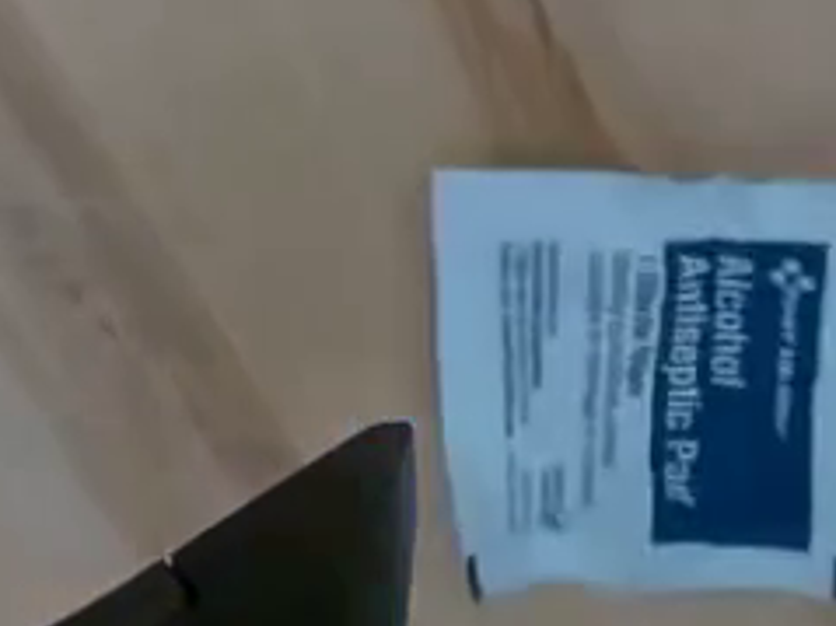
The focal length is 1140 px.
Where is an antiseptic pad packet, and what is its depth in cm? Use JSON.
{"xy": [655, 302], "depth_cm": 11.9}
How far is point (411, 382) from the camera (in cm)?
12.2
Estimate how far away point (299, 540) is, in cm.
7.7
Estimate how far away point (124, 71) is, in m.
0.111
